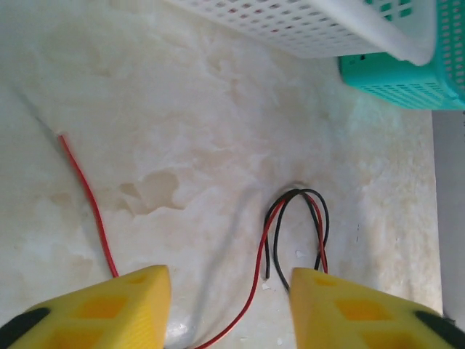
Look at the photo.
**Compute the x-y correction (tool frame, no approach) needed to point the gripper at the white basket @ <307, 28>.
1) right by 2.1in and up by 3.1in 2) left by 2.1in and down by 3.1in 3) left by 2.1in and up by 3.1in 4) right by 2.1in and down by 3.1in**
1

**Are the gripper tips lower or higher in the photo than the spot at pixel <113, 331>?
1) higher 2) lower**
1

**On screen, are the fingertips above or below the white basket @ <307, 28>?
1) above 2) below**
2

